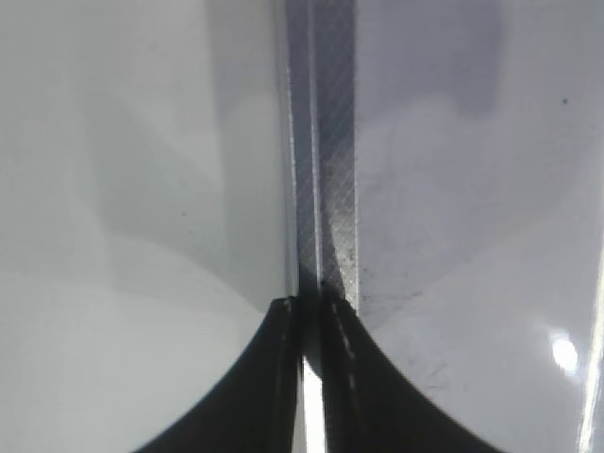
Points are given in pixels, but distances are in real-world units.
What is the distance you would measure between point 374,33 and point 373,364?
0.237 ft

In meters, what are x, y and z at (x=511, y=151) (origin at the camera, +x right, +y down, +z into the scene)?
(0.054, -0.015, 0.121)

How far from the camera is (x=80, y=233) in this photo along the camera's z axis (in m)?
0.111

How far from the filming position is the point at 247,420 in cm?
6.8

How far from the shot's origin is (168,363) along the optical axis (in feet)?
0.406

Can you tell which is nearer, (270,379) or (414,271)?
(270,379)

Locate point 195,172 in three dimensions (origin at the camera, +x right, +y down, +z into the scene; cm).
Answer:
(-2.5, -0.9, 11.1)

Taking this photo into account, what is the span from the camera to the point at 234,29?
104 millimetres

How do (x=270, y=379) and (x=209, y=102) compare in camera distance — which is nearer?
(x=270, y=379)

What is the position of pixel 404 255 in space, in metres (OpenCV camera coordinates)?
(0.027, 0.012, 0.124)

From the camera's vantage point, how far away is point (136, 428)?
0.128 m

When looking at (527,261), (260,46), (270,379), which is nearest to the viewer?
(270,379)

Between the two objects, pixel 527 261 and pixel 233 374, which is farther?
pixel 527 261

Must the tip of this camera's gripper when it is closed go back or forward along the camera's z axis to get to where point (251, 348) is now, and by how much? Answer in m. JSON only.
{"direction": "back", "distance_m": 0.029}

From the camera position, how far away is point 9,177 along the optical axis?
105mm

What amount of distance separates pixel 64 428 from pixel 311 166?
0.095 meters

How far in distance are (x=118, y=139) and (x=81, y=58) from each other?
0.018 m

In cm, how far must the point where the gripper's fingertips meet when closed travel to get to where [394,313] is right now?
2.5

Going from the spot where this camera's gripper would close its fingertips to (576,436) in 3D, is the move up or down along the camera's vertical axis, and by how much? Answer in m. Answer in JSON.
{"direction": "down", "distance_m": 0.036}

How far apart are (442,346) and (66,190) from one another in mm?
106

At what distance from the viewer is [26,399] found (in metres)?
0.120

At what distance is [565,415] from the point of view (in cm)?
14.6

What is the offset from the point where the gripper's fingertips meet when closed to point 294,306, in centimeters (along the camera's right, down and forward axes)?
(-0.4, -1.2, -0.8)

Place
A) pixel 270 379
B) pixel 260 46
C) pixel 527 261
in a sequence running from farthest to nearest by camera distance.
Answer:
pixel 527 261 → pixel 260 46 → pixel 270 379

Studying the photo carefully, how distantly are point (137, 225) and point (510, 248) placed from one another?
98 mm

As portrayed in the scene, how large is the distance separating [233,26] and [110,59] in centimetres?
2.8

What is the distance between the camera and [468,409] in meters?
0.139
